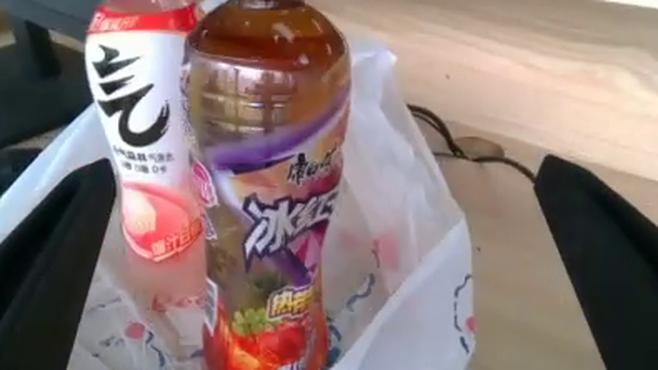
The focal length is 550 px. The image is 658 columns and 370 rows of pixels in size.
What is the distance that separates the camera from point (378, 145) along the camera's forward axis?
326 millimetres

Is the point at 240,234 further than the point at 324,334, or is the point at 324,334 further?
the point at 324,334

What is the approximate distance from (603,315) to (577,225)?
0.019 metres

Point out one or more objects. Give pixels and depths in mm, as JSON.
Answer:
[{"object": "pink bottle", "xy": [155, 145], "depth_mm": 263}, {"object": "tea bottle", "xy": [267, 180], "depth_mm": 190}, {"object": "bag", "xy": [433, 314], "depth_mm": 277}]

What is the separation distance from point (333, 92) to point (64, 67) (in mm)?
538

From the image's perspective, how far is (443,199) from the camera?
0.322m

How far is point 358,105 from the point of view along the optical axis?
0.328 m

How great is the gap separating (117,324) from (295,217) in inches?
6.43

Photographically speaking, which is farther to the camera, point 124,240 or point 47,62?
point 47,62

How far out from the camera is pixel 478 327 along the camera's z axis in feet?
1.099

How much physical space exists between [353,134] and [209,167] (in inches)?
5.84

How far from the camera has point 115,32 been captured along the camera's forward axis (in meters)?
0.238

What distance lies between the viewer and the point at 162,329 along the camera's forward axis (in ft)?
1.002

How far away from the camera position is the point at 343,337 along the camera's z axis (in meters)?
0.313

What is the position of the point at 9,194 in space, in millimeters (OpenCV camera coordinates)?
(-181, 5, 292)

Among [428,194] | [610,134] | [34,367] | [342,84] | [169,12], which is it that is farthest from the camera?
[610,134]

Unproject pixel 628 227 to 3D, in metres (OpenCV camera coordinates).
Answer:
(0.054, 0.008, 0.103)

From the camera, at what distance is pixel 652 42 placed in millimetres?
428
